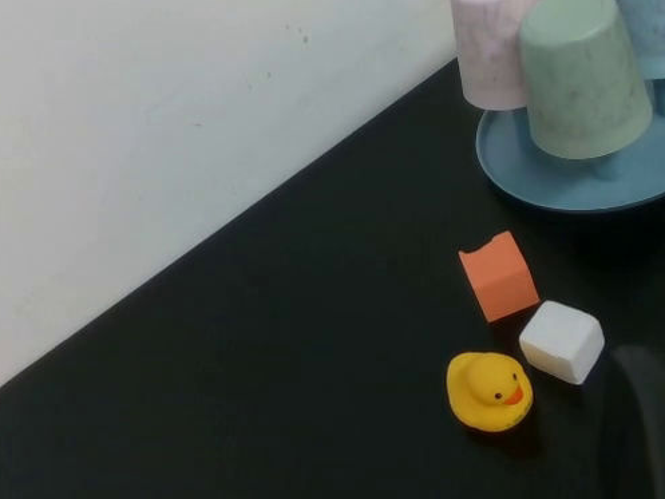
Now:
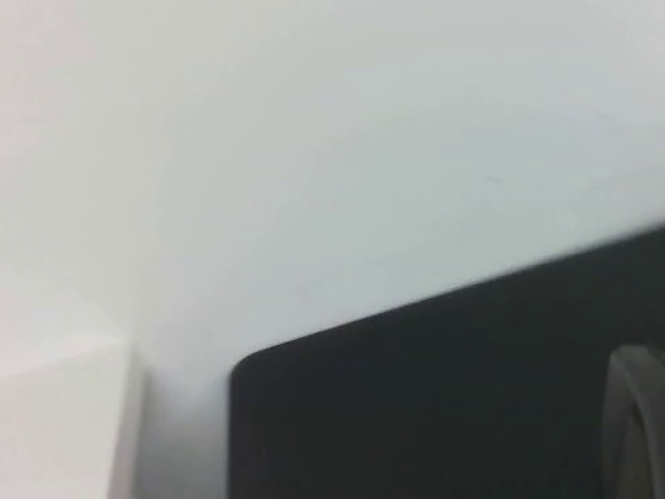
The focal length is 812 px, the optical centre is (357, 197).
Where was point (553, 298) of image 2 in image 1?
[286, 245]
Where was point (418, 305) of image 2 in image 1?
[153, 295]
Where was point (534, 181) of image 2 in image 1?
[233, 130]
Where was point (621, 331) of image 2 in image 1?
[355, 259]
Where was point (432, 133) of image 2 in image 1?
[104, 111]
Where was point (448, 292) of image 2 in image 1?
[182, 270]
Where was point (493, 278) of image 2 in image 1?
[224, 241]
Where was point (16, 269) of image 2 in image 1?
out of view
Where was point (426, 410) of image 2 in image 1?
[184, 409]
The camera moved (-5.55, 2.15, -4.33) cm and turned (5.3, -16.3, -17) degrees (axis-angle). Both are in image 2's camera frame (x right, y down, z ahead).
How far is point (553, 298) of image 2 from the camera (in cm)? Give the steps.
Match in image 1: (286, 245)
Lens distortion: small
With the camera's turn undone = (286, 245) rotated by (-5.3, 16.3, 17) degrees = (494, 333)
Disparity in x = 494 − 553 = -59 px
Pixels from centre = 494 − 357 = 137 px
Depth = (focal length × move right − pixels from centre × move ahead) ÷ disparity = (812 × (-5.55) − 137 × (-4.33)) ÷ (-59) = (-4506.6 − (-593.21)) ÷ (-59) = -3913.39 ÷ (-59) = 66.3 cm
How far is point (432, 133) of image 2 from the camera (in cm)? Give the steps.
Match in image 1: (104, 111)
Lens distortion: small
With the camera's turn undone = (104, 111) rotated by (-5.3, 16.3, 17) degrees = (364, 154)
Disparity in x = 364 − 432 = -68 px
Pixels from centre = 364 − 357 = 7 px
Depth = (focal length × move right − pixels from centre × move ahead) ÷ disparity = (812 × (-5.55) − 7 × (-4.33)) ÷ (-68) = (-4506.6 − (-30.31)) ÷ (-68) = -4476.29 ÷ (-68) = 65.8 cm
